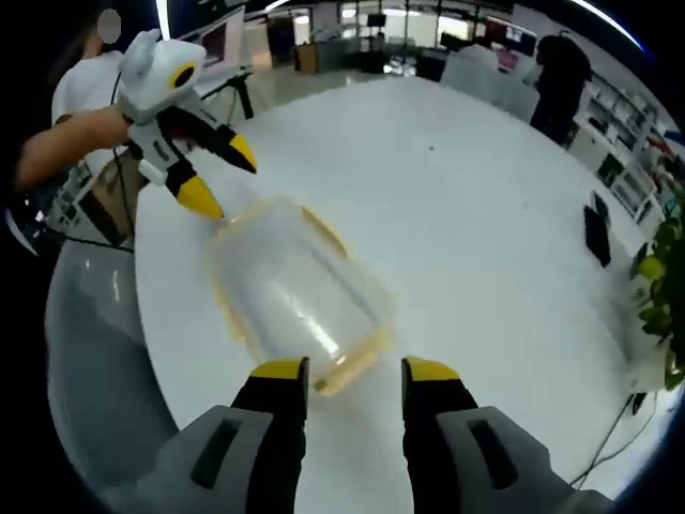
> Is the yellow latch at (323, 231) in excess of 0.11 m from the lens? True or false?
true
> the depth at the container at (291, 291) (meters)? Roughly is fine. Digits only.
0.24
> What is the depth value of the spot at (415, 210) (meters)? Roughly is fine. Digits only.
0.30
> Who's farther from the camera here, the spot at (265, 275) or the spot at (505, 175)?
spot at (505, 175)
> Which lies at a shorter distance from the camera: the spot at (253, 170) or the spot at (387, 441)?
spot at (387, 441)
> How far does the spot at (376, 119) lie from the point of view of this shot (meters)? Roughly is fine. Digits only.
0.46
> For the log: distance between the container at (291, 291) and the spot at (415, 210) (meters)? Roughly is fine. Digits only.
0.19
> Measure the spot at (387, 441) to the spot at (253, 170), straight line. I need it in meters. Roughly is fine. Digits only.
0.30
